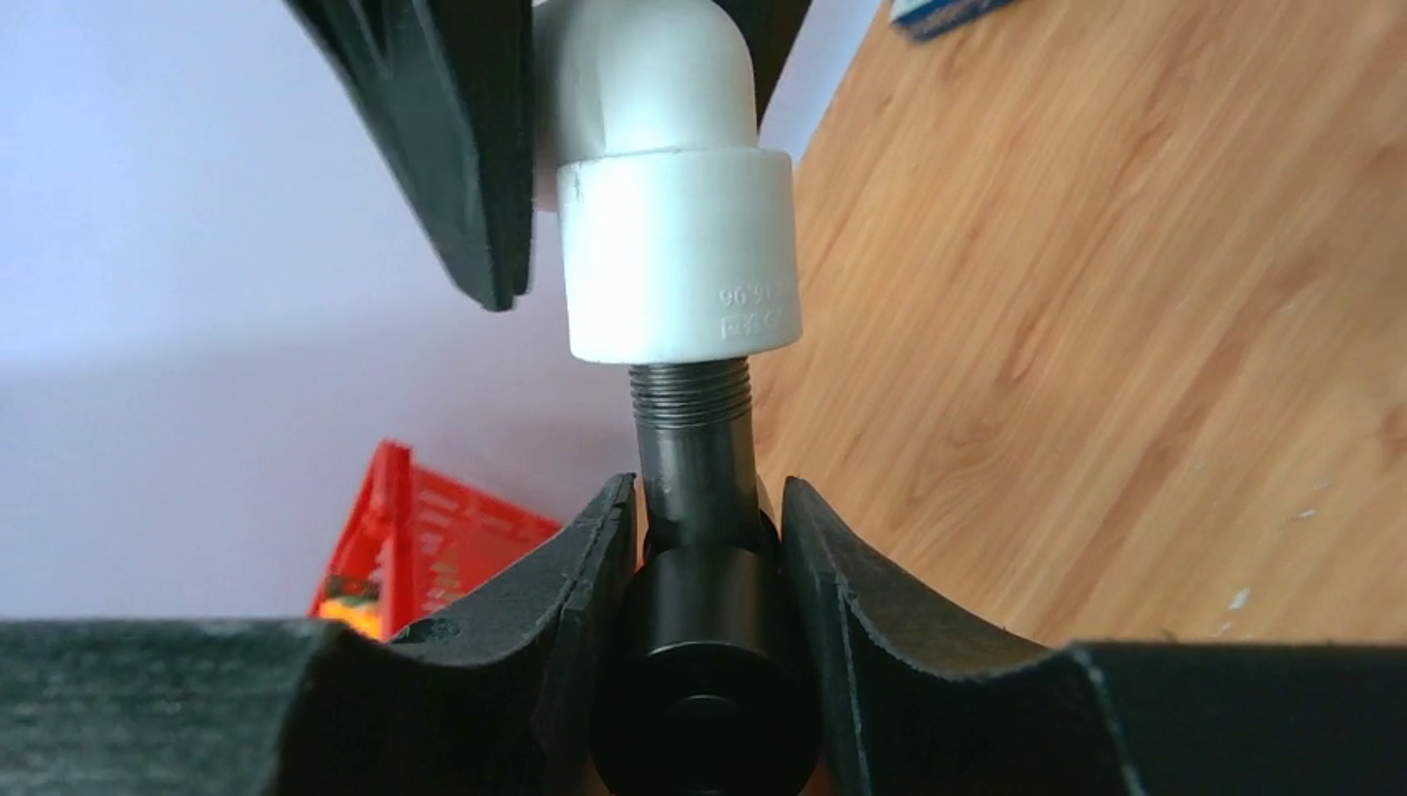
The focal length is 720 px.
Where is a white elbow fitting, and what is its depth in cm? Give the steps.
Pixel: (676, 216)
Endpoints: (556, 185), (789, 169)
Span in pixels = √((789 − 556)² + (185 − 169)²) = 234 px
Real span ≈ 3.4 cm
Depth = focal length × real span ÷ span in pixels = 720 × 3.4 ÷ 234 = 10.5 cm
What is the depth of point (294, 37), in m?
0.519
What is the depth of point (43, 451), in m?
0.561
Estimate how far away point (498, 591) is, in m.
0.082
